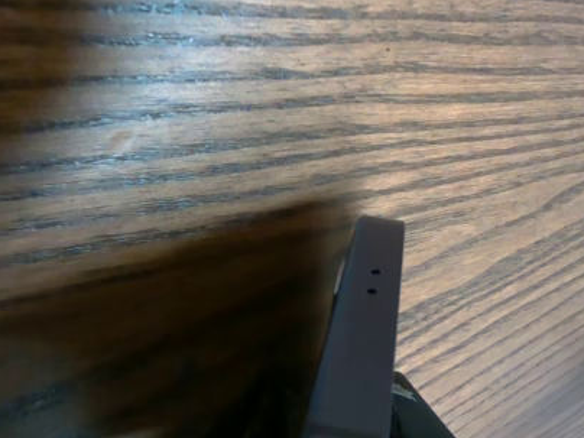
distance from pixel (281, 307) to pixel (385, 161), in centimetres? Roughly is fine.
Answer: The real-world distance between pixel (281, 307) and pixel (385, 161) is approximately 3 cm.
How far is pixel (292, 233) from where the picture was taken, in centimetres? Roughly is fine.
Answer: In this image, the depth of pixel (292, 233) is roughly 8 cm.
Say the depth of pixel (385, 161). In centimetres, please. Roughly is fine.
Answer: In this image, the depth of pixel (385, 161) is roughly 9 cm.
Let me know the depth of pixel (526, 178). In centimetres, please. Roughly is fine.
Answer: In camera coordinates, pixel (526, 178) has a depth of 11 cm.
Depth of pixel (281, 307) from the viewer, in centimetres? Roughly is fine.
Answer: Pixel (281, 307) has a depth from the camera of 9 cm.
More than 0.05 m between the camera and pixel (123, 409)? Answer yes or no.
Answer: Yes.
